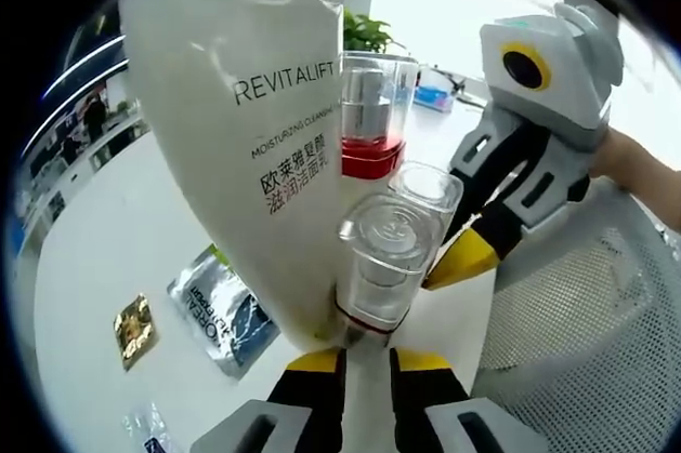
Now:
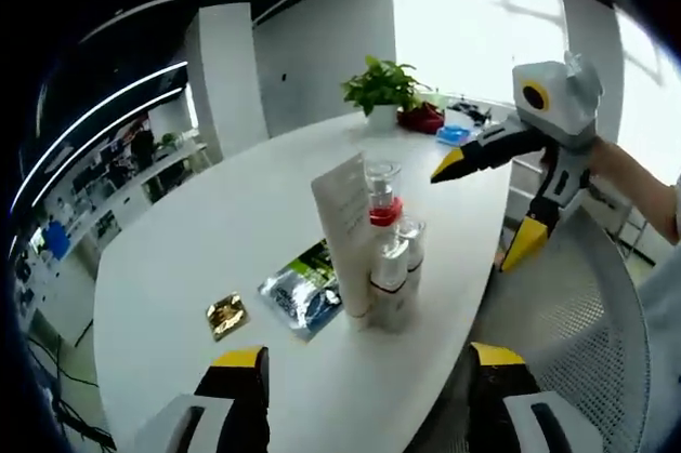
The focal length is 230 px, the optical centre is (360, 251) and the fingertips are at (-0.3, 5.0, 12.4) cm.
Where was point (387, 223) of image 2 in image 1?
[374, 173]
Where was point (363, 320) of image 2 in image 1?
[318, 345]
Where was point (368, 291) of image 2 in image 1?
[332, 315]
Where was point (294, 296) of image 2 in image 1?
[213, 303]
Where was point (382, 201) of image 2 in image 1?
[369, 124]
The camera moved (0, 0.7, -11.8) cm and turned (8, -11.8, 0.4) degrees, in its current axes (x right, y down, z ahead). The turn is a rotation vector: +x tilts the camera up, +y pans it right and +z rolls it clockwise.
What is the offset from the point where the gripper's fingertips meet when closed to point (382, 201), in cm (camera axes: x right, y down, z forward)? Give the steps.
Same point in image 1: (369, 124)
Lens distortion: too large to triangulate
Depth ≈ 19.7 cm
Right of the camera = (x - centre x) × depth / focal length = (382 - 360) × 19.7 / 230 = 1.9 cm
Down from the camera = (y - centre y) × depth / focal length = (201 - 251) × 19.7 / 230 = -4.3 cm
From the fingertips = (right, down, depth) - fingertips = (1.9, -4.3, 19.7) - (-0.3, 5.0, 12.4) = (2.2, -9.3, 7.3) cm
Is that point where the fingertips would close? no
